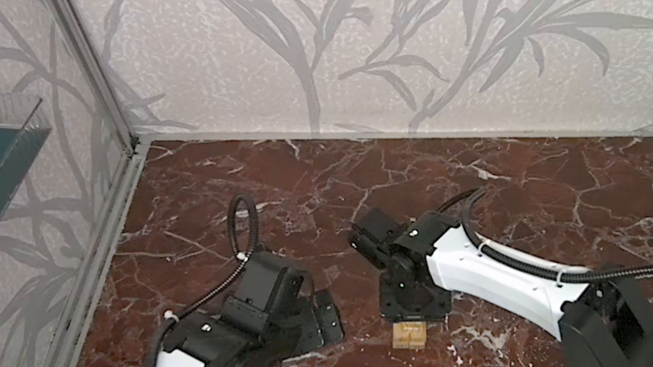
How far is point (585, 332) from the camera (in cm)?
53.5
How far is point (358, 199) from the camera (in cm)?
114.6
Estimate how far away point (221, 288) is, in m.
0.642
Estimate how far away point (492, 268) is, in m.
0.627
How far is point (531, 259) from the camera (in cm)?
61.9
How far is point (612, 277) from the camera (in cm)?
55.3
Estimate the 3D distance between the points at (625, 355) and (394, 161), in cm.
70.9
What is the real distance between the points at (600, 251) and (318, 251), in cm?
50.0
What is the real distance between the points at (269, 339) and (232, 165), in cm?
61.1
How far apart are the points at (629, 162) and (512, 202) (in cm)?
26.7
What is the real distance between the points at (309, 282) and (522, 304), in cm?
23.5
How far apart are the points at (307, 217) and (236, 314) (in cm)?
48.9
